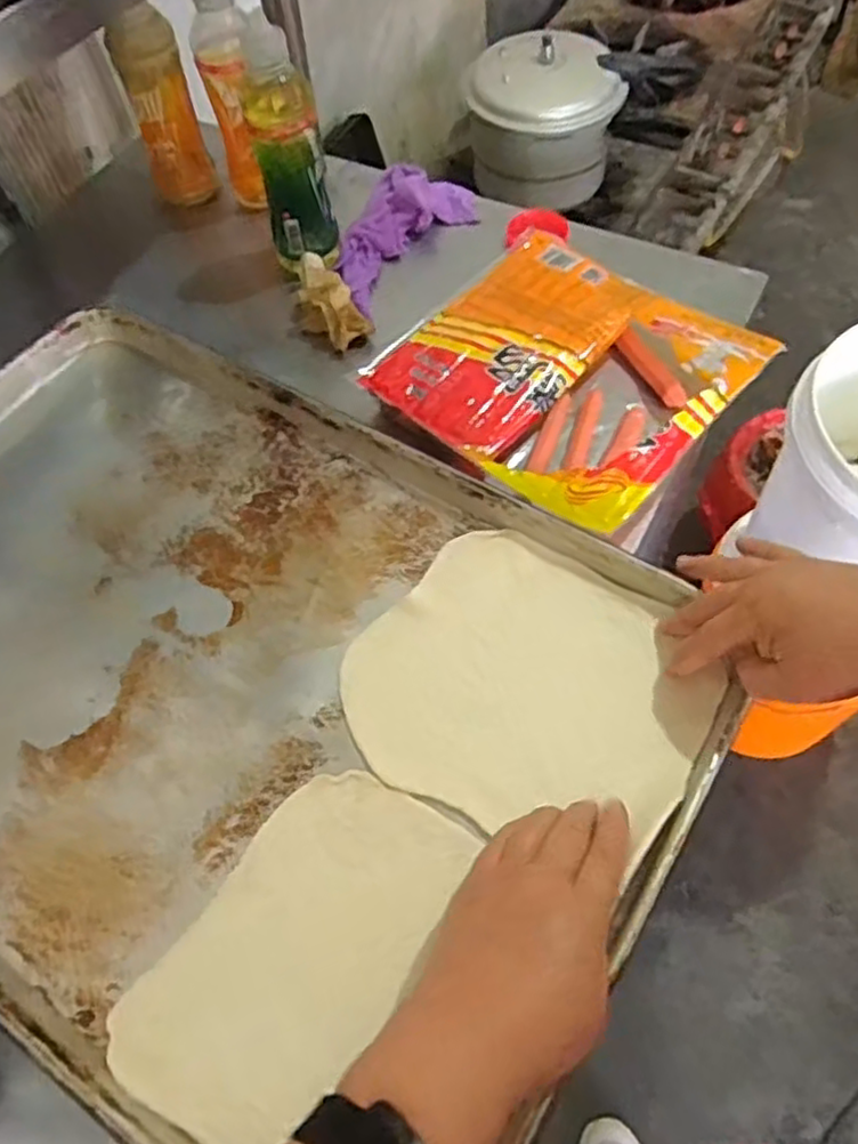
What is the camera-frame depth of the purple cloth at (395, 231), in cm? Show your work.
Edges: (353, 303), (474, 195)
Actual size parallel to the image plane ≈ 17.4 cm
Size in the image = √((474 - 353)² + (303 - 195)²) = 162 px
Focal length ≈ 780 px
Depth = focal length · actual size / size in the image = 780 · 17.4 / 162 = 83.8 cm
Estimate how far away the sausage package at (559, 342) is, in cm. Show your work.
Edges: (416, 325), (656, 492)
Actual size parallel to the image plane ≈ 26.4 cm
Size in the image = √((656 - 416)² + (492 - 325)²) = 292 px
Depth = focal length · actual size / size in the image = 780 · 26.4 / 292 = 70.5 cm
